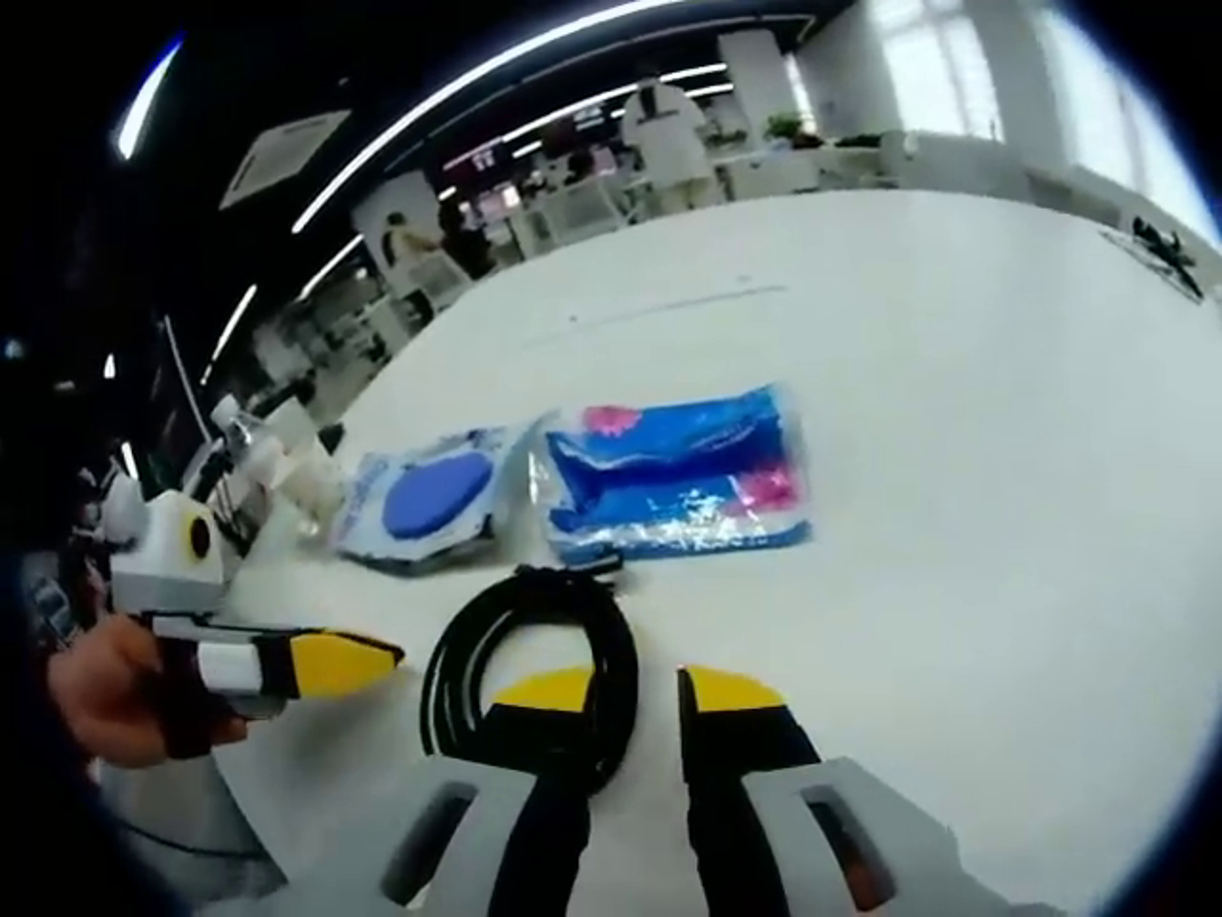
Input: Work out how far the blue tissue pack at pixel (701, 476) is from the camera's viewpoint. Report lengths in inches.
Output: 7.7 inches
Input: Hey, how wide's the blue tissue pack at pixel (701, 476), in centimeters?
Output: 14.1 centimeters
